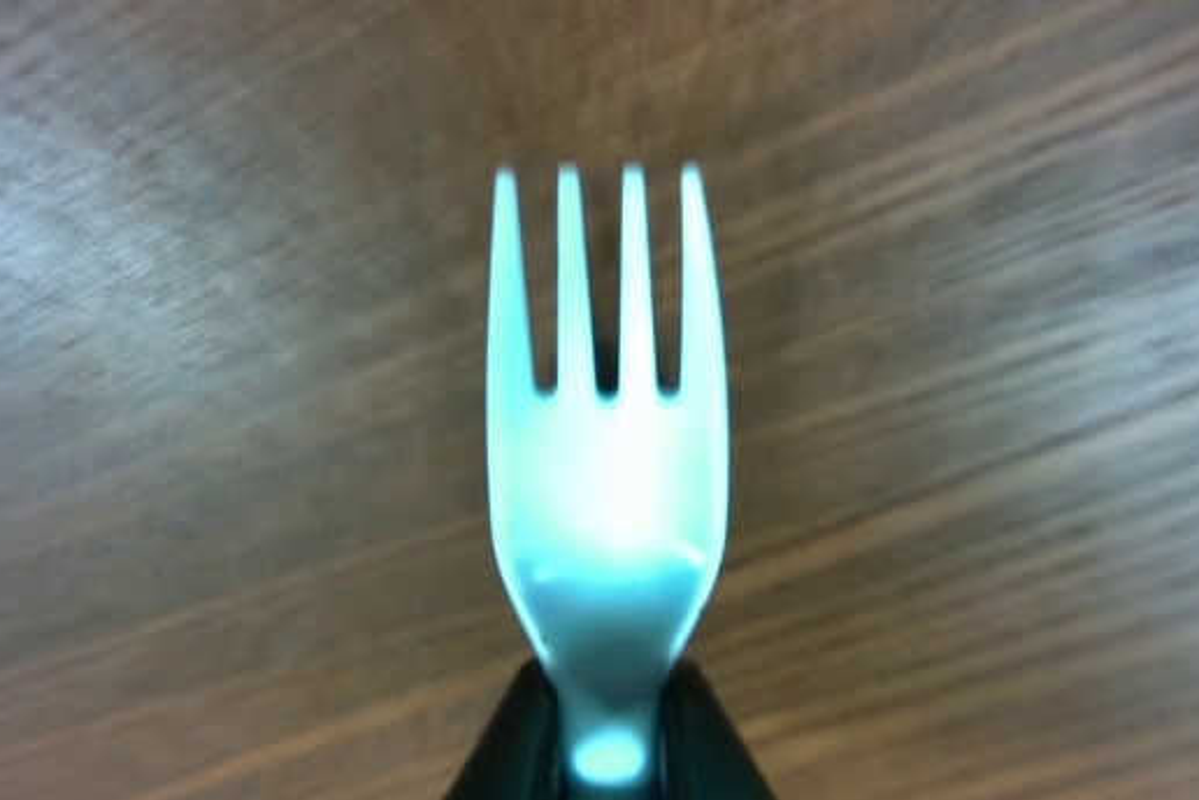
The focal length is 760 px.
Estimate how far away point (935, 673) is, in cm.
10.6
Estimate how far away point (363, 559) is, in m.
0.10
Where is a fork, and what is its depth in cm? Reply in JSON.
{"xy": [609, 461], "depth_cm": 8.3}
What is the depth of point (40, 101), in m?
0.08
